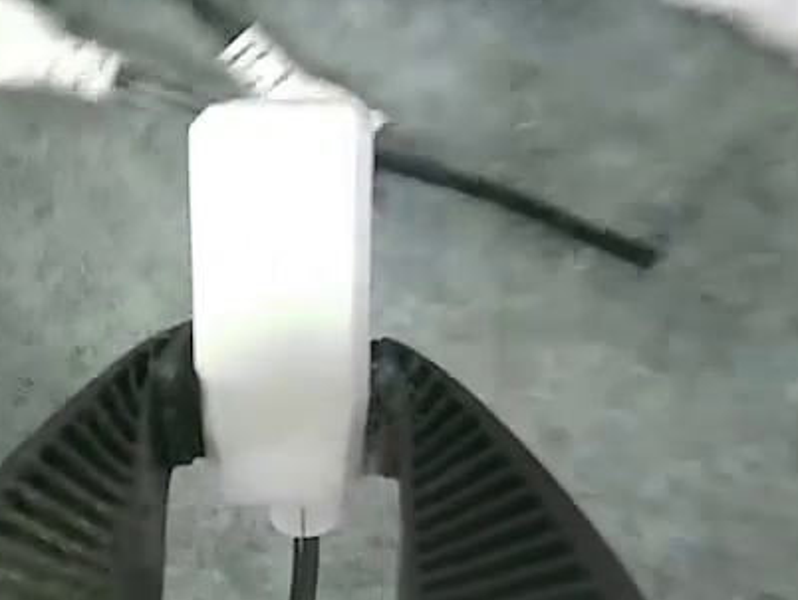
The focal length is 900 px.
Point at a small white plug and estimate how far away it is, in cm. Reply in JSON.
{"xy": [265, 60], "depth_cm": 21.7}
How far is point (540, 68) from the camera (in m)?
0.214
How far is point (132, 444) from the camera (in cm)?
10.5
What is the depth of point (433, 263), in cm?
21.7
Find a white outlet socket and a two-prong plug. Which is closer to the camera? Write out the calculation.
White outlet socket: at (282, 289), depth ~ 11.9 cm
Two-prong plug: at (12, 46), depth ~ 21.5 cm
Depths: 11.9 < 21.5
Answer: white outlet socket
